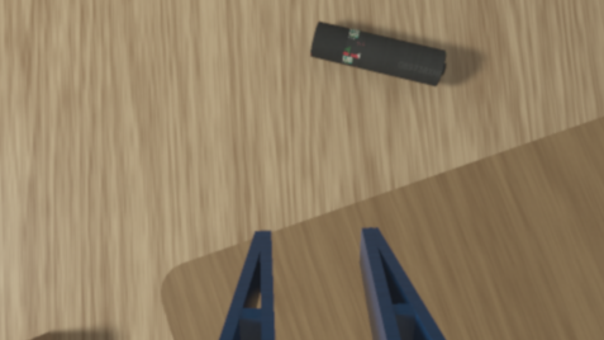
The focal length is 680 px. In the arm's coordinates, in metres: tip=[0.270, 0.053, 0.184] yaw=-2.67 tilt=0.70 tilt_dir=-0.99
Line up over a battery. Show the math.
Battery: pixel (379, 53)
Where the gripper would land if lowered vertically: (322, 229)
Gap right in the image ~ 0.024 m
Gap up in the image ~ 0.065 m
Image right, in the arm's axes = (cos(yaw), sin(yaw)) = (cos(-2.67), sin(-2.67)) = (-0.891, -0.454)
Image up, in the arm's axes = (-sin(yaw), cos(yaw)) = (0.454, -0.891)
Move = gap right * image right + gap up * image up = 0.024 * (-0.891, -0.454) + 0.065 * (0.454, -0.891) = (0.008, -0.069) m
New position = tip + move = (0.270, 0.053) + (0.008, -0.069) = (0.278, -0.016) m
Distance to move = sqrt(0.008**2 + (-0.069)**2) = 0.069 m
Lined up to begin with (within 0.02 m)? 0.069 >= 0.02, so no
